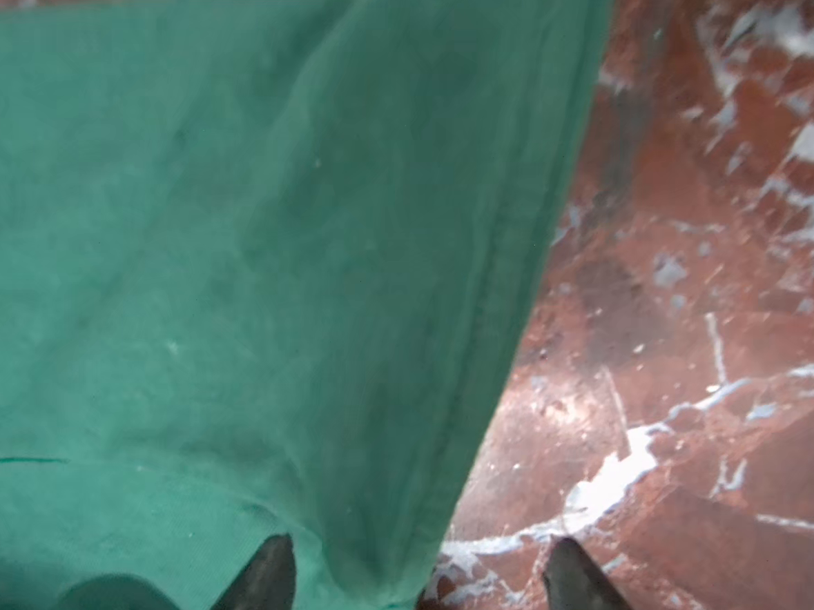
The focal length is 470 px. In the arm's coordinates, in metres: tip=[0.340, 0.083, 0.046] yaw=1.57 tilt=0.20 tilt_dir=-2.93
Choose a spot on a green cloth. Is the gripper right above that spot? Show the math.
Green cloth: at (158, 239)
Spot straight below the gripper: (416, 443)
Offset right in the picture: about -0.060 m
Offset up in the picture: about 0.056 m
Picture right, in the arm's axes = (cos(yaw), sin(yaw)) = (cos(1.57), sin(1.57)) = (0.001, 1.000)
Picture up, in the arm's axes = (-sin(yaw), cos(yaw)) = (-1.000, 0.001)
Move = offset right * picture right + offset up * picture up = -0.060 * (0.001, 1.000) + 0.056 * (-1.000, 0.001) = (-0.056, -0.060) m
New position = tip + move = (0.340, 0.083) + (-0.056, -0.060) = (0.284, 0.023) m
Length of the move = sqrt((-0.056)^2 + (-0.060)^2) = 0.082 m
Lined up (within 0.02 m)? 0.082 >= 0.02, so no
